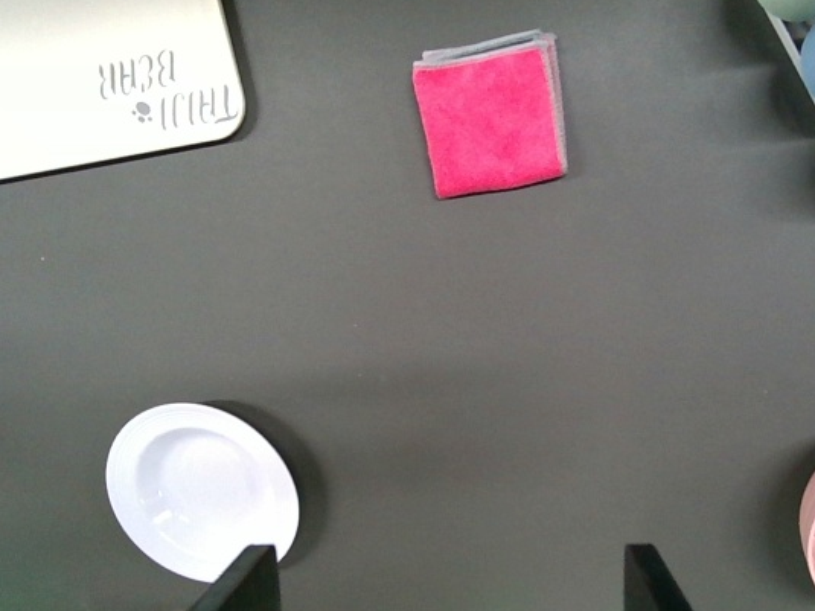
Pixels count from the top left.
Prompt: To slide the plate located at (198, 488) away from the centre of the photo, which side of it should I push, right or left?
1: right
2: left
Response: 1

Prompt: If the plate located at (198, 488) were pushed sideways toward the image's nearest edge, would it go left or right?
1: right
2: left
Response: 2

